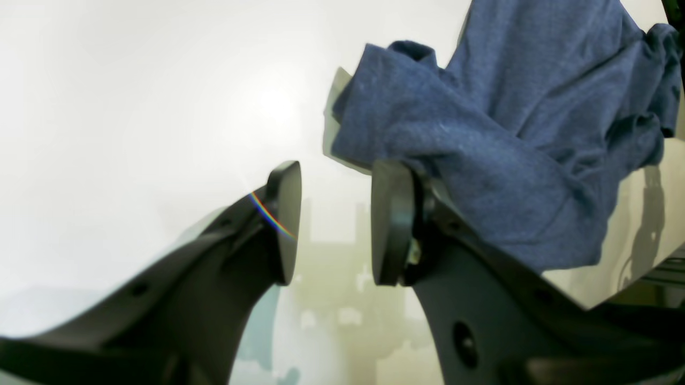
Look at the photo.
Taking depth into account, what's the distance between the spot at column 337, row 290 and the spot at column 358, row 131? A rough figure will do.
roughly 11 cm

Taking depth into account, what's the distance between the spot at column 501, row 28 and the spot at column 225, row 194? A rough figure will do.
roughly 27 cm

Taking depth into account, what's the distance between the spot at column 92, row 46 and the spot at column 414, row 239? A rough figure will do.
roughly 18 cm

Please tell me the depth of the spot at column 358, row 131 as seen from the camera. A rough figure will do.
roughly 18 cm

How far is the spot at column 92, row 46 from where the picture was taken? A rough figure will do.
roughly 14 cm

